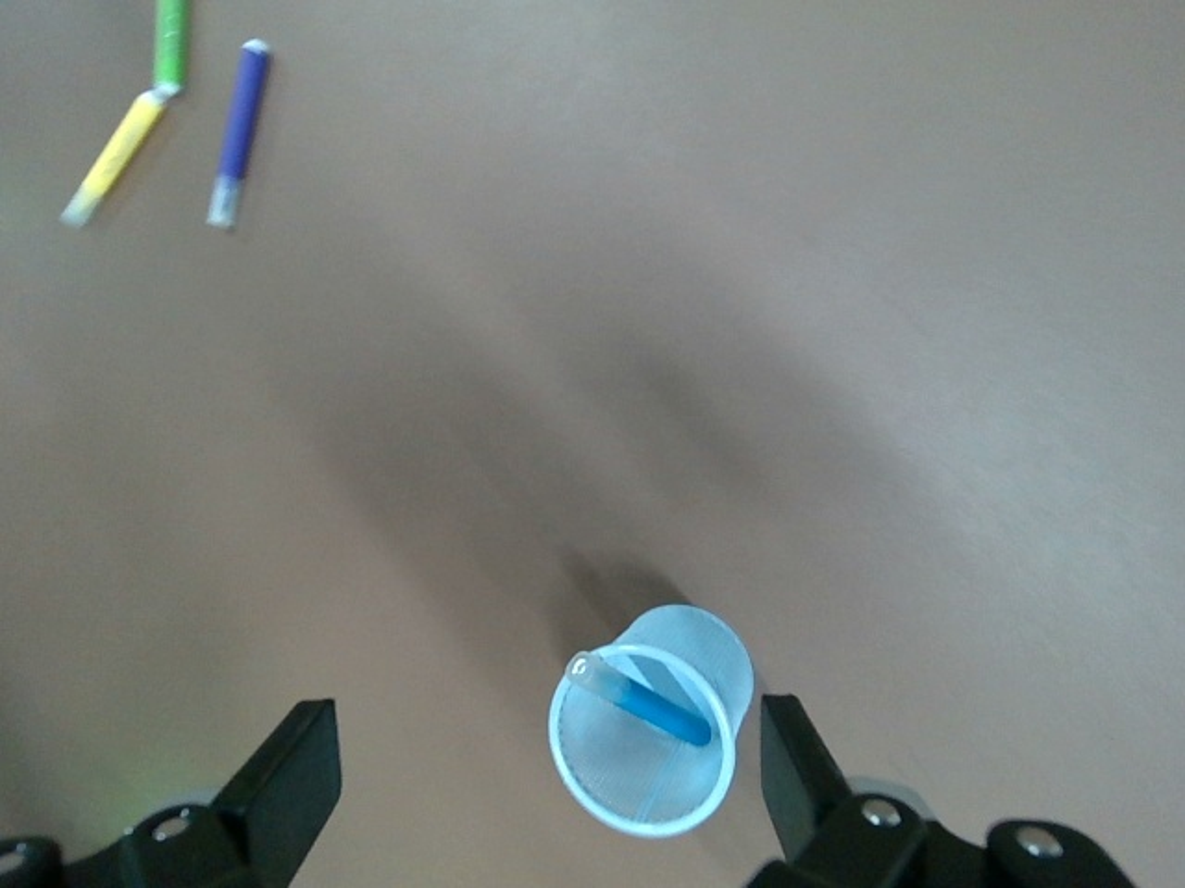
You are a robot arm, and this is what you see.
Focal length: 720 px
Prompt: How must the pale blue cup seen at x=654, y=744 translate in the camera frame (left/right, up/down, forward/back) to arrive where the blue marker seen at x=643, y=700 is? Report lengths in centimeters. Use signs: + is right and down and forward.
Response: (-0.9, -3.9, -4.0)

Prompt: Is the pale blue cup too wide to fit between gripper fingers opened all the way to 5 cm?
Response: Yes

